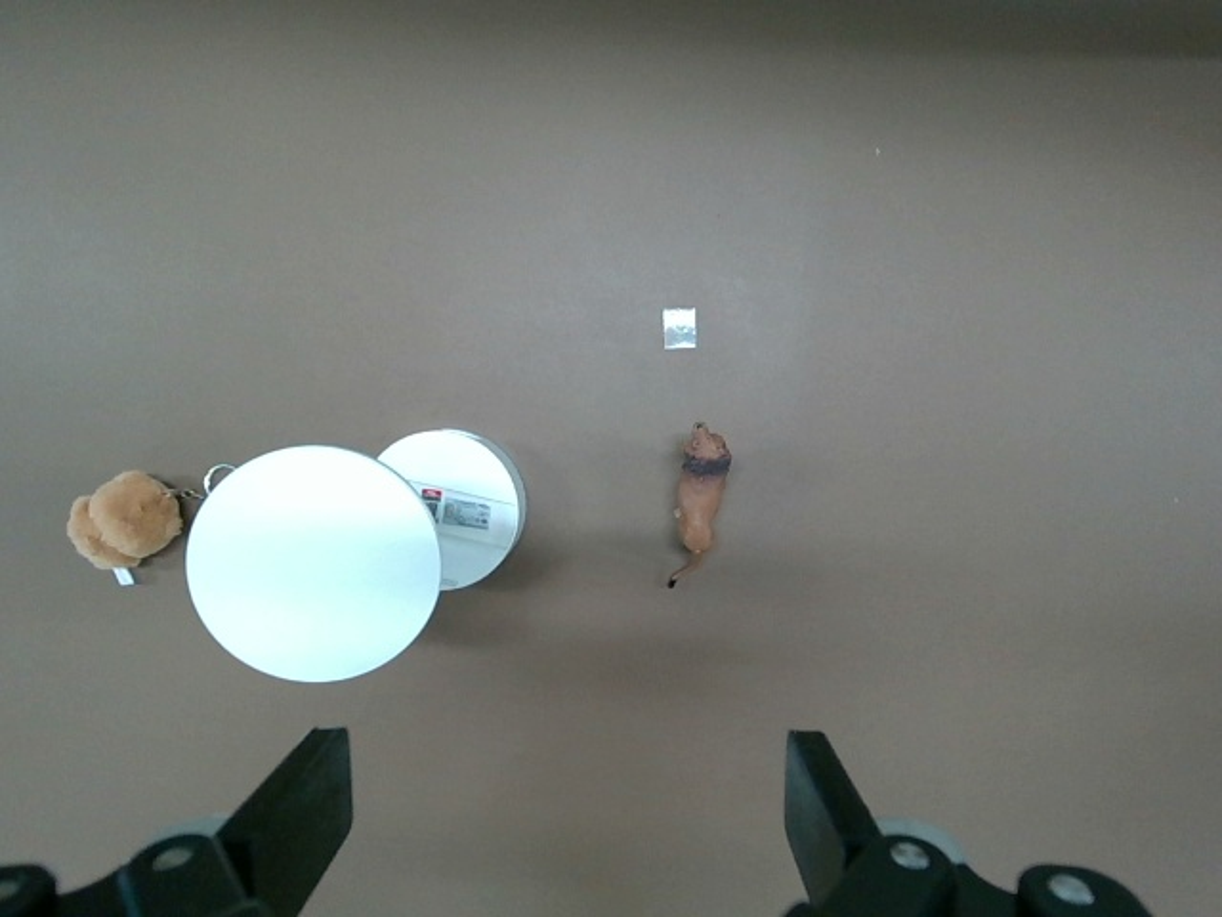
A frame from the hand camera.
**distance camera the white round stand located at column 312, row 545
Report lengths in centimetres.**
Maybe 35.4 centimetres.

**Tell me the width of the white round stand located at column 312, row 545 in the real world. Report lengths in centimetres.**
Around 11.8 centimetres, I'd say.

